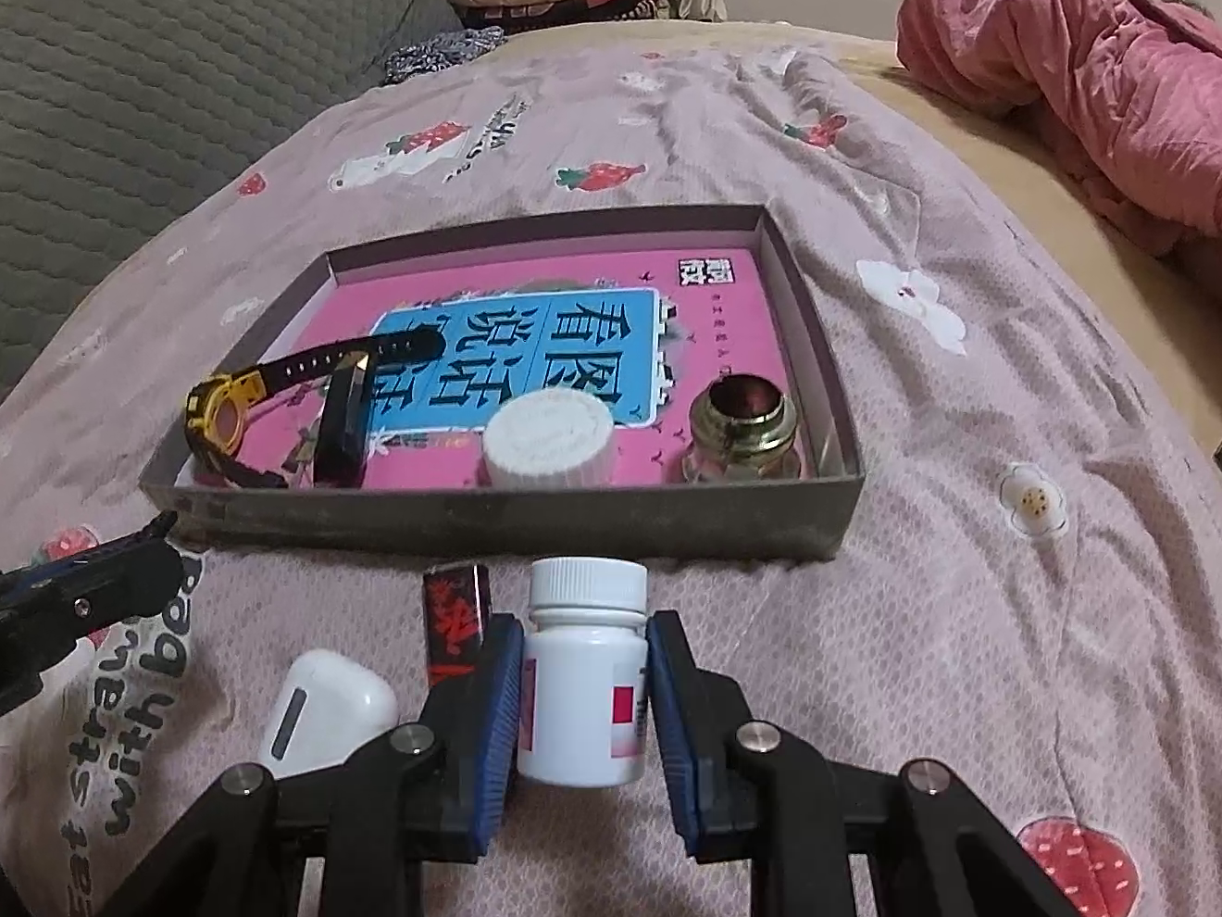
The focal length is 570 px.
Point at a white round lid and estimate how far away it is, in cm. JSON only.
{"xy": [554, 435], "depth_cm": 20.3}
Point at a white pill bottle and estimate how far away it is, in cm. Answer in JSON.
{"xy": [584, 670], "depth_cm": 10.5}
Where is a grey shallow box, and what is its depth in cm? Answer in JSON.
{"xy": [775, 520], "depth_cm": 16.9}
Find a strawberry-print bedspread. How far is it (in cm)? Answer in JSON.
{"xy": [1042, 607], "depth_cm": 15.6}
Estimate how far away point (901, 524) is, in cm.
18.3
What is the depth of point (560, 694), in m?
0.104
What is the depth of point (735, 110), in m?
0.502
